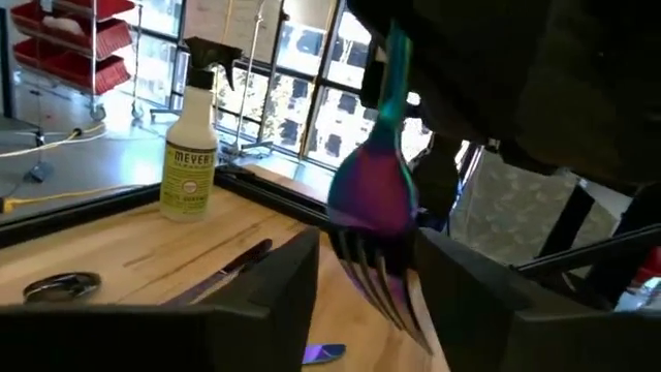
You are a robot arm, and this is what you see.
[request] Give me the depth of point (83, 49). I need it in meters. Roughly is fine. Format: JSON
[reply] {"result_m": 2.73}
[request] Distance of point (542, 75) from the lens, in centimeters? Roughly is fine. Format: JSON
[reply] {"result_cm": 7}
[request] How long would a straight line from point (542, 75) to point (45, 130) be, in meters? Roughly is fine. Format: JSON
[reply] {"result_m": 3.15}
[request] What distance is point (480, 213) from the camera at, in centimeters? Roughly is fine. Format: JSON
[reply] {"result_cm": 219}
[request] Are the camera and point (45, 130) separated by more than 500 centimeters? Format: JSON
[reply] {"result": false}
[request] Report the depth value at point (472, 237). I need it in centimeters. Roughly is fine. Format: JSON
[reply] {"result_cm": 225}
